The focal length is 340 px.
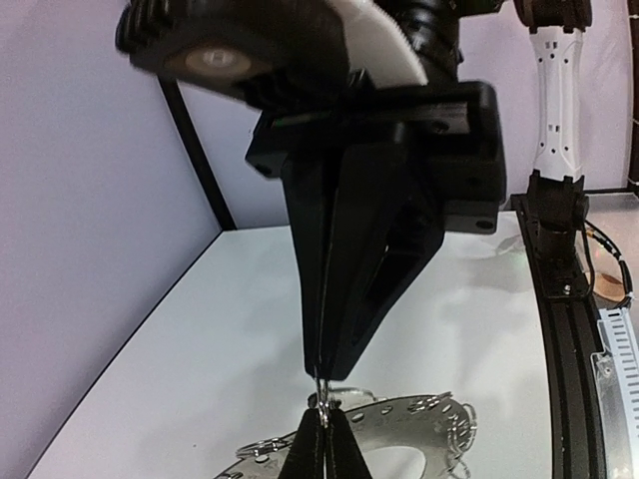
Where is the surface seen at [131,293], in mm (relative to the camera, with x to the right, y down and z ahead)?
(-382, 112, 653)

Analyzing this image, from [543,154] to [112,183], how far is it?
747 millimetres

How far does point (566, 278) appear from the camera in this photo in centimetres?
39.5

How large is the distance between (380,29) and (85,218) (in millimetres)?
654

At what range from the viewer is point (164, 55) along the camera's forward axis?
64 mm

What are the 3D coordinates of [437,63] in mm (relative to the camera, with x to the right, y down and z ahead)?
(54, -77, 128)

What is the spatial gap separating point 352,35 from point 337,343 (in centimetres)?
9.7

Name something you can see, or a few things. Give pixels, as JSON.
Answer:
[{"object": "keyring", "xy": [429, 424]}]

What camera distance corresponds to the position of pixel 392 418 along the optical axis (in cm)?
11.0

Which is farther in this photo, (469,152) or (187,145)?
(187,145)

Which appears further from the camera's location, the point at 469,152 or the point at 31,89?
the point at 31,89

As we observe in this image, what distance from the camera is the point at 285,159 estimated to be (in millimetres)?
129

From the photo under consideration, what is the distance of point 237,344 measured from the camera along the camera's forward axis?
514 millimetres

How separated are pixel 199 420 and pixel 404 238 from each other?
1.339 feet

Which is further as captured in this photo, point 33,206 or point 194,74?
point 33,206

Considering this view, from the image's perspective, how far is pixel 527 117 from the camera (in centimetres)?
52.8

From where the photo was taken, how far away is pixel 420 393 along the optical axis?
1.151 feet

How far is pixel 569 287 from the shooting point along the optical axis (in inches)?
14.96
